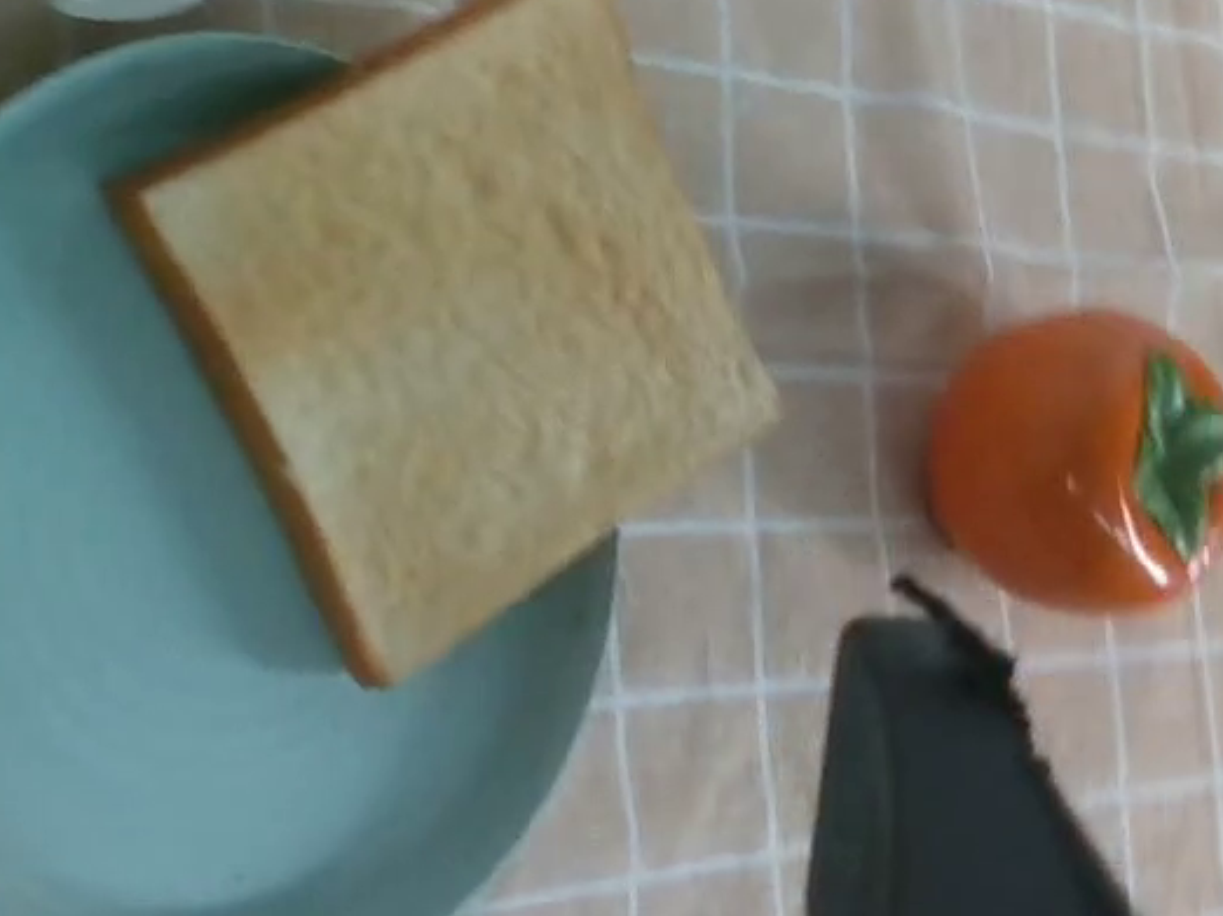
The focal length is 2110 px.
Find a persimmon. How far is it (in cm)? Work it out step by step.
Pixel: (1085, 462)
Endpoints: (1085, 312), (1085, 612)
Apparent size = 612 - 312 = 300 px
True size ~ 7.7 cm
Depth = focal length * true size / apparent size = 2110 * 7.7 / 300 = 54.2 cm
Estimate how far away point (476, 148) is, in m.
0.433
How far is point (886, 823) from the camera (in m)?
0.093
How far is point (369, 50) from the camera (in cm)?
43.7
